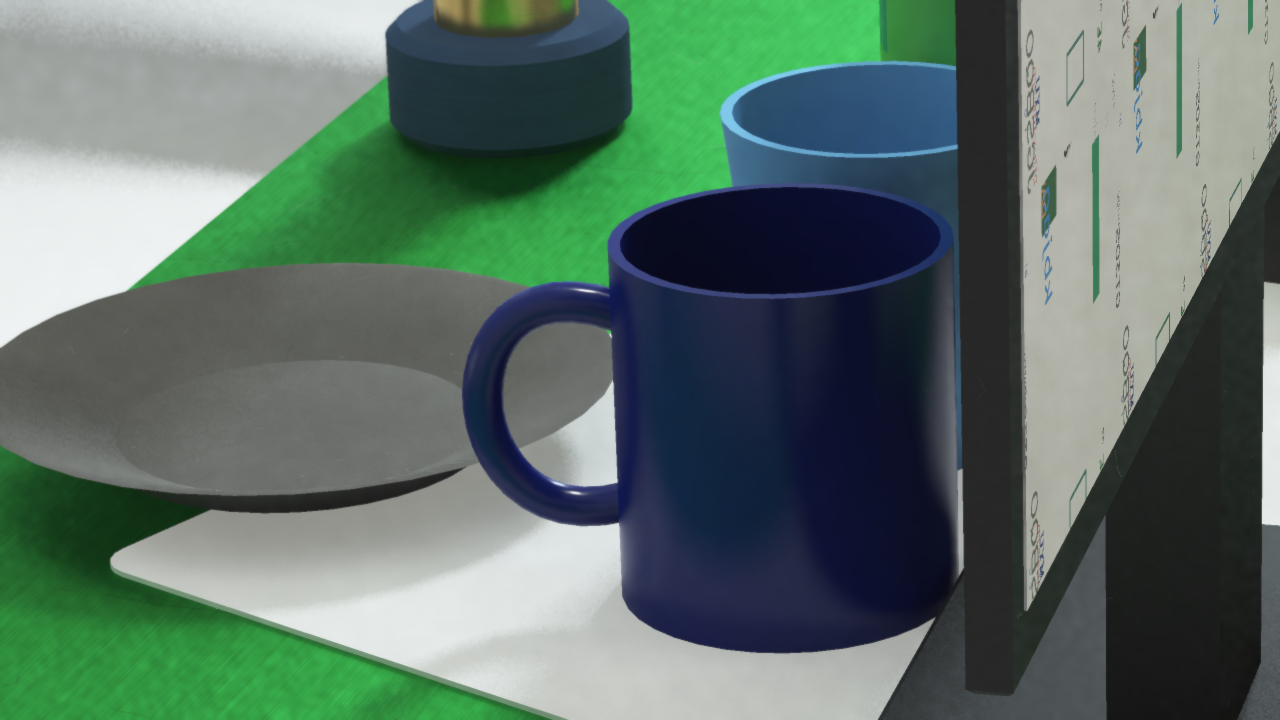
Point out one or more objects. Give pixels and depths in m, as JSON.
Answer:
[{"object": "plate", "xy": [282, 385], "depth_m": 1.348}]

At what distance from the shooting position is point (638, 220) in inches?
47.43

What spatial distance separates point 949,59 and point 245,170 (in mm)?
2521

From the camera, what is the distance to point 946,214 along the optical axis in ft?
4.086

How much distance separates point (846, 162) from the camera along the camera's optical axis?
4.055 feet

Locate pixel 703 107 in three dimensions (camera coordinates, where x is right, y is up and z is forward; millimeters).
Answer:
(20, 80, 1580)

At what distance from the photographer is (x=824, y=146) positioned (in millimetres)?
1308

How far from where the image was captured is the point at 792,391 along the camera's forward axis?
1.157 m

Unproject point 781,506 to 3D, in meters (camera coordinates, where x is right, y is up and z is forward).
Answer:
(0.033, -0.034, 1.168)

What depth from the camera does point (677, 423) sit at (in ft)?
3.839

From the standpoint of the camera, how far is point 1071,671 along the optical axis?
1141 mm

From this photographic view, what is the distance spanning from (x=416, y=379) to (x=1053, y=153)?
54.6 cm

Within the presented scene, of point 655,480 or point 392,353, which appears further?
point 392,353

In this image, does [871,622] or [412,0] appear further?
[412,0]

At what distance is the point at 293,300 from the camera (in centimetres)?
138.2

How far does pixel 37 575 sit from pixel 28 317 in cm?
228.1

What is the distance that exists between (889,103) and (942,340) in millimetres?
144

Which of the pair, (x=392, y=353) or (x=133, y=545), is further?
(x=392, y=353)
